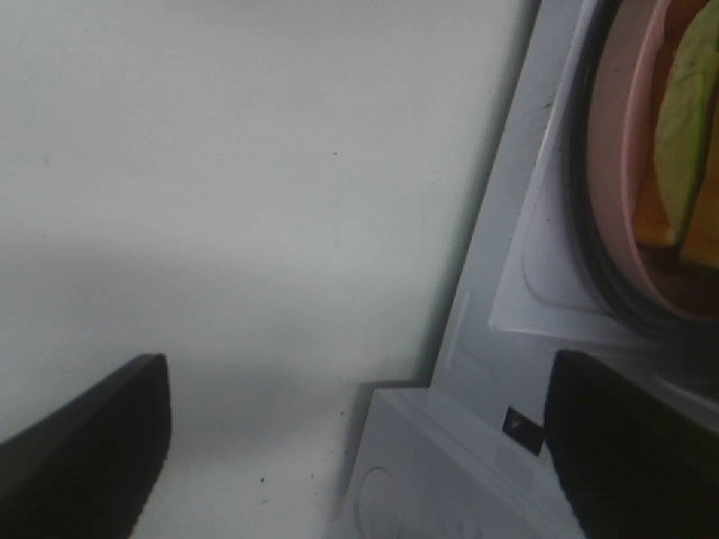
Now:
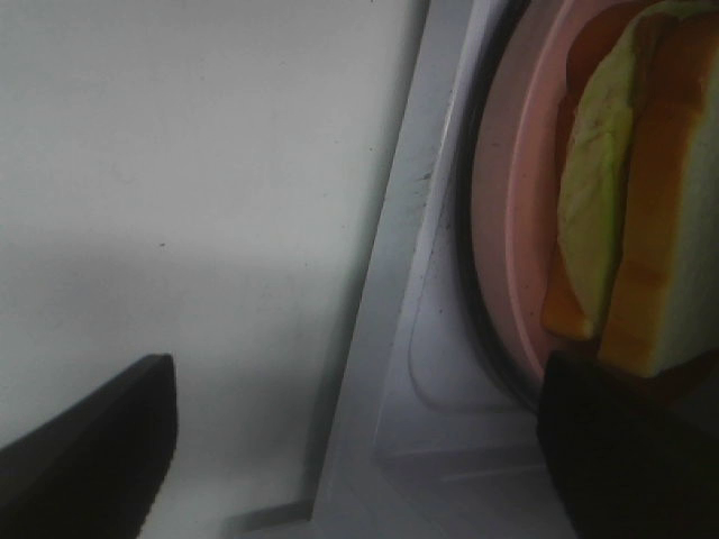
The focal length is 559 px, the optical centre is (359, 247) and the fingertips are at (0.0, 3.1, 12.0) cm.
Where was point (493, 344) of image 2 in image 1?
[590, 251]
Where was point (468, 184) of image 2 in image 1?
[585, 110]
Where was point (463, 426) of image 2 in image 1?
[561, 318]
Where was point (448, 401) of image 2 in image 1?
[550, 297]
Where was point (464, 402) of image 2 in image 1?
[562, 301]
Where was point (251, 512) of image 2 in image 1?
[379, 381]
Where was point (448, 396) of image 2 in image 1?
[550, 293]
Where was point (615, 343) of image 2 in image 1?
[700, 245]
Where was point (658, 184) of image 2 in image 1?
out of view
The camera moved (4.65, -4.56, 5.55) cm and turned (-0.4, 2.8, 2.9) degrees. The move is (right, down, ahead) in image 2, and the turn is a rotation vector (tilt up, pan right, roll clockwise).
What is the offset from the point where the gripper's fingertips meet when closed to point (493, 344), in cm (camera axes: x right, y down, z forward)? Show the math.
In image 1: (590, 251)
Lens distortion: small
Without the rotation = (590, 251) rotated by (0.4, -2.8, -2.9) degrees = (558, 236)
Parallax in y = 236 - 344 = -108 px
Pixels from centre = 236 - 247 = -11 px
Depth = (focal length * move down - pixels from centre * move ahead) / parallax = (559 * (-4.56) - (-11) * 5.55) / (-108) = (-2549.04 - (-61.05)) / (-108) = -2487.99 / (-108) = 23.0 cm
Right of the camera = (x - centre x) * depth / focal length = (493 - 359) * 23.0 / 559 = 5.5 cm
Down from the camera = (y - centre y) * depth / focal length = (344 - 247) * 23.0 / 559 = 4.0 cm
Offset = (right, down, depth) - fingertips = (5.5, 4.0, 23.0) - (0.0, 3.1, 12.0) = (5.5, 0.9, 11.0) cm
Would the fingertips close on that exact spot? no
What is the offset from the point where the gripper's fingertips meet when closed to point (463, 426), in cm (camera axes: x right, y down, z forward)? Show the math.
In image 1: (561, 318)
Lens distortion: small
Without the rotation = (561, 318) rotated by (0.4, -2.8, -2.9) degrees = (534, 303)
Parallax in y = 303 - 426 = -123 px
Pixels from centre = 303 - 247 = 56 px
Depth = (focal length * move down - pixels from centre * move ahead) / parallax = (559 * (-4.56) - 56 * 5.55) / (-123) = (-2549.04 - 310.8) / (-123) = -2859.84 / (-123) = 23.3 cm
Right of the camera = (x - centre x) * depth / focal length = (463 - 359) * 23.3 / 559 = 4.3 cm
Down from the camera = (y - centre y) * depth / focal length = (426 - 247) * 23.3 / 559 = 7.5 cm
Offset = (right, down, depth) - fingertips = (4.3, 7.5, 23.3) - (0.0, 3.1, 12.0) = (4.3, 4.4, 11.3) cm
Would the fingertips close on that exact spot? no
